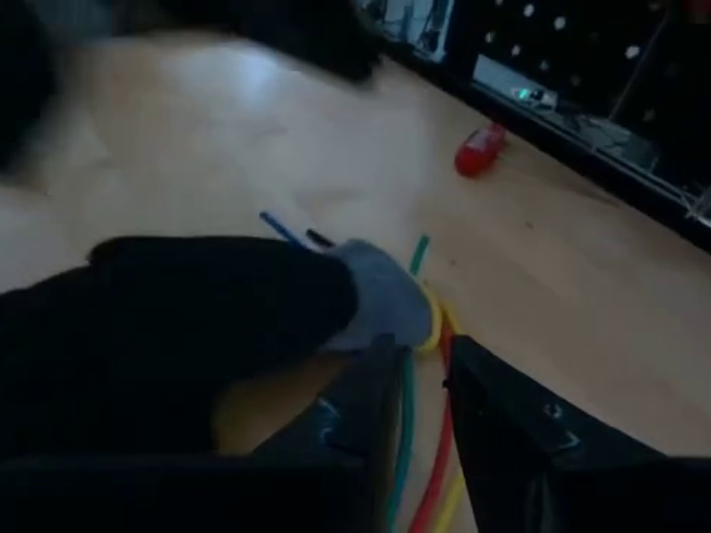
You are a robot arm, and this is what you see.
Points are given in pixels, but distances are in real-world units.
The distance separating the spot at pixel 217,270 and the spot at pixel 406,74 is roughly 0.359 m.
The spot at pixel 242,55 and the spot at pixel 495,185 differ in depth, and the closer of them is the spot at pixel 495,185.
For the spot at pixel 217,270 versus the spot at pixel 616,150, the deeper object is the spot at pixel 616,150.
